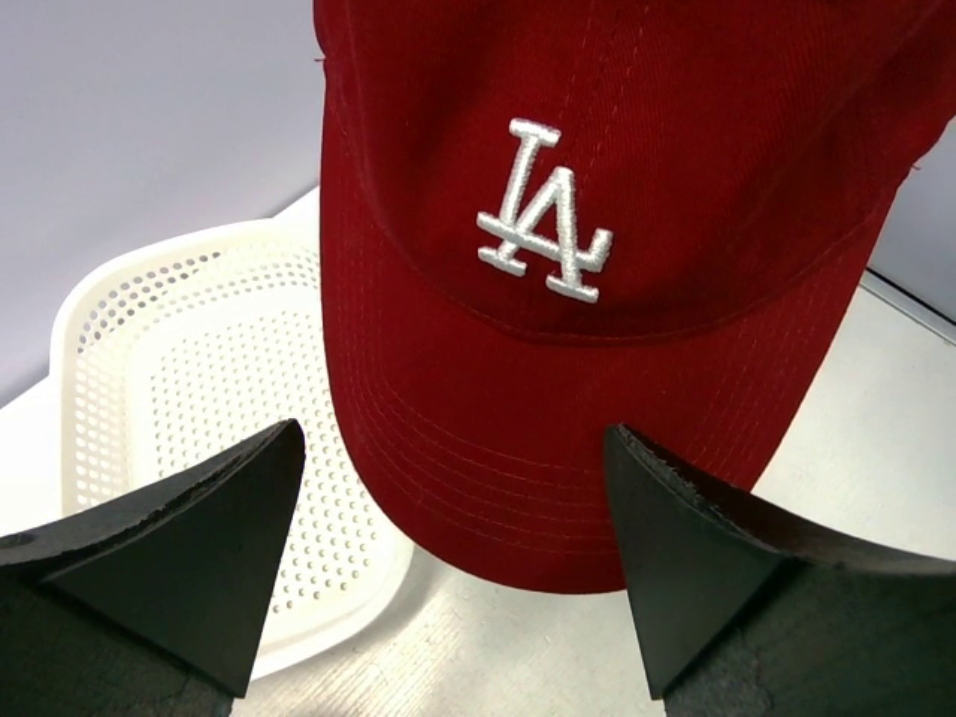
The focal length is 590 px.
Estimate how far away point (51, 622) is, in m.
0.061
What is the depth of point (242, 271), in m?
0.538
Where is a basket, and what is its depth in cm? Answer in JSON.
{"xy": [165, 344], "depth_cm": 54.9}
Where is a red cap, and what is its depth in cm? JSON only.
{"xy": [598, 118], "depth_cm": 11.2}
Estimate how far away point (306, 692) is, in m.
0.425
